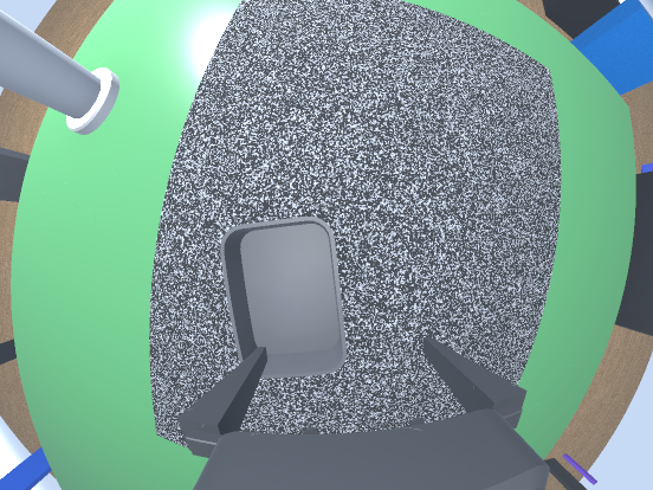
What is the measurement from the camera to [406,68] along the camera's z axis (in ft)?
0.72

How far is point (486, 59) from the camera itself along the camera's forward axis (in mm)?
220

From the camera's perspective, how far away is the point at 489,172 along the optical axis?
0.734ft

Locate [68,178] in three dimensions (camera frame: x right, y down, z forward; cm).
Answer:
(-33.0, -8.5, 21.4)

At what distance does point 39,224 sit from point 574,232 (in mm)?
719

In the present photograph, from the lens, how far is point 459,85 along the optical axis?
22.1 cm

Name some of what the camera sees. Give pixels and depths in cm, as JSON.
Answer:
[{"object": "tray", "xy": [285, 295], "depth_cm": 22.0}]

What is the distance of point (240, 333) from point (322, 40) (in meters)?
0.29

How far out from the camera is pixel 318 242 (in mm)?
219

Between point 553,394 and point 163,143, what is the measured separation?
58.2 cm

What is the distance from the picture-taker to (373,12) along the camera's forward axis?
216mm

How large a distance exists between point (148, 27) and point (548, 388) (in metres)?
0.73

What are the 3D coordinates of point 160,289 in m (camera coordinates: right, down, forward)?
(-0.162, 0.043, 0.220)

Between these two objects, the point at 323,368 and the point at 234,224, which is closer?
the point at 323,368

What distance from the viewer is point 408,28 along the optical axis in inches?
8.56

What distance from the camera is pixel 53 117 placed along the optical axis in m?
0.21

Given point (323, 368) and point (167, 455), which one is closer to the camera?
point (323, 368)
